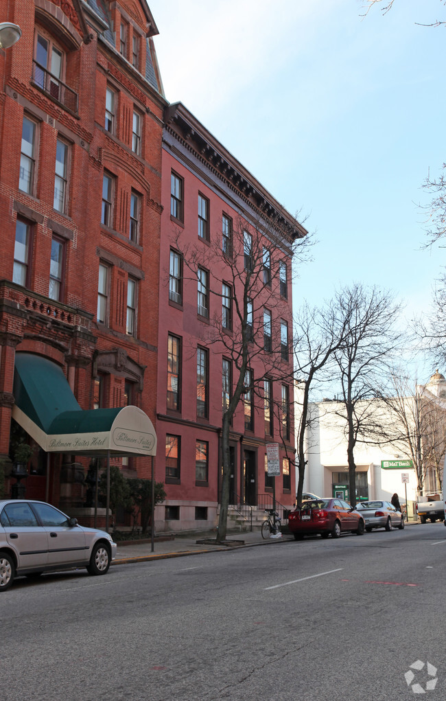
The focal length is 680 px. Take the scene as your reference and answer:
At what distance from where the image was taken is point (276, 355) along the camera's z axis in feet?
119

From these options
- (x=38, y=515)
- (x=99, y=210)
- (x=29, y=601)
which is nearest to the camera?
(x=29, y=601)

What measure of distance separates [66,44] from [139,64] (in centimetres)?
515

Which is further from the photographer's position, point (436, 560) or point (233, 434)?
point (233, 434)

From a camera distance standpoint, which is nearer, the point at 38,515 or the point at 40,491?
the point at 38,515

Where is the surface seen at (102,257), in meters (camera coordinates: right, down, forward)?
(-4.14, -3.21, 23.39)

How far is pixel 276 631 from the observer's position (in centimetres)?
729

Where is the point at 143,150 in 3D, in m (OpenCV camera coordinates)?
(-3.14, -7.87, 26.69)

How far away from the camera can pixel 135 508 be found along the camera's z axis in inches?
916

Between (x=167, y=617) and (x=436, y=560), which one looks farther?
(x=436, y=560)

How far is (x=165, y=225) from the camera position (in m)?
27.7

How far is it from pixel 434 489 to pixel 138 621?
61.8 meters

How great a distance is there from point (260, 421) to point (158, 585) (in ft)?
79.4

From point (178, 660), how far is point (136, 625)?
1765 mm

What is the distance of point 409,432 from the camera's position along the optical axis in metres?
48.1

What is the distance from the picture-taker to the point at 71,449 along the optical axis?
17828 mm

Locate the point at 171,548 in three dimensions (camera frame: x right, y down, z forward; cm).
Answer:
(-152, 580, 1995)

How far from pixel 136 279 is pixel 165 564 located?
12550mm

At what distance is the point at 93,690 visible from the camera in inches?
205

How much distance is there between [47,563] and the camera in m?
12.0

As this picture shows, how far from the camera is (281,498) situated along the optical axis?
36.9 metres

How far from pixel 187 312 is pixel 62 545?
678 inches

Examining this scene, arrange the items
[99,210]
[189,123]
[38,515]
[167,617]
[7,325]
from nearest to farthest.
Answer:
1. [167,617]
2. [38,515]
3. [7,325]
4. [99,210]
5. [189,123]
